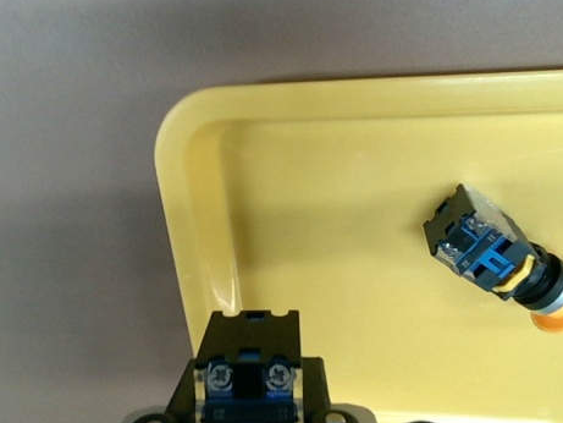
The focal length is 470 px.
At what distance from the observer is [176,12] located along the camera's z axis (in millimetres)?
218

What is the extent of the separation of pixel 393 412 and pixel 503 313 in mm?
100

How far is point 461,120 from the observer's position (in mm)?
220

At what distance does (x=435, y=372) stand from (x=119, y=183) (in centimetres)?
21.8

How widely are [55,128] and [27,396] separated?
219 millimetres

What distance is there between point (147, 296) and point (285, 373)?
7.40 inches

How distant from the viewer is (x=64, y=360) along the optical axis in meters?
0.329

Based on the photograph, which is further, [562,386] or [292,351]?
[562,386]

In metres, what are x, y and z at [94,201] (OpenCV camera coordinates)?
(-0.106, -0.006, 0.269)

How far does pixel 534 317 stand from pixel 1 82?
0.298 metres

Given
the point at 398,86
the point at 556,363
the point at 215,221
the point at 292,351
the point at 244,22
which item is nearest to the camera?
the point at 292,351

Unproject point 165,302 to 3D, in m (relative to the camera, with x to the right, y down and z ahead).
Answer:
(-0.072, 0.056, 0.294)

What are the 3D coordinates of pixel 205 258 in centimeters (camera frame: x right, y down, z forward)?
(-4.0, 2.5, 24.9)

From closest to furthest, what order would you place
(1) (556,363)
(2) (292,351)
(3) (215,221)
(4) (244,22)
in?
(2) (292,351) → (4) (244,22) → (3) (215,221) → (1) (556,363)

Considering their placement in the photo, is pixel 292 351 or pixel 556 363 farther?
pixel 556 363

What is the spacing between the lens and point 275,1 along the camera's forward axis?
21.0cm

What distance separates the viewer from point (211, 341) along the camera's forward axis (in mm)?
140

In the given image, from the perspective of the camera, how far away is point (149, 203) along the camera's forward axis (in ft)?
0.868

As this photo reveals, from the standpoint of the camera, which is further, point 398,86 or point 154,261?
point 154,261

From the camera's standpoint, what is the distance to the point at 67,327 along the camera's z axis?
0.315 meters

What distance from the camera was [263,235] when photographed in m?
0.261

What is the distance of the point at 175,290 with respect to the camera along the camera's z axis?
0.288m

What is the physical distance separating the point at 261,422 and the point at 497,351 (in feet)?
0.664
